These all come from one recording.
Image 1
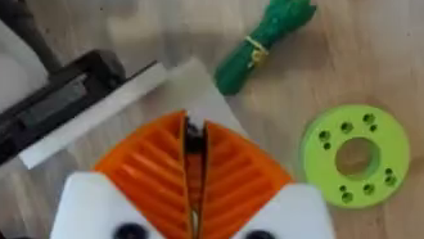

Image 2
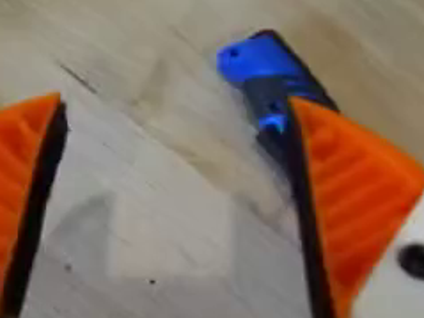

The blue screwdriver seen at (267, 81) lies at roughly 39.1 centimetres from the camera.
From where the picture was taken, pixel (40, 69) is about 39.6 centimetres away.
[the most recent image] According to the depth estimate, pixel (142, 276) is 38.7 centimetres from the camera.
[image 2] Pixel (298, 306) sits 40.4 centimetres from the camera.
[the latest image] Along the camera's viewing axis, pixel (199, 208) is 40.2 centimetres out.
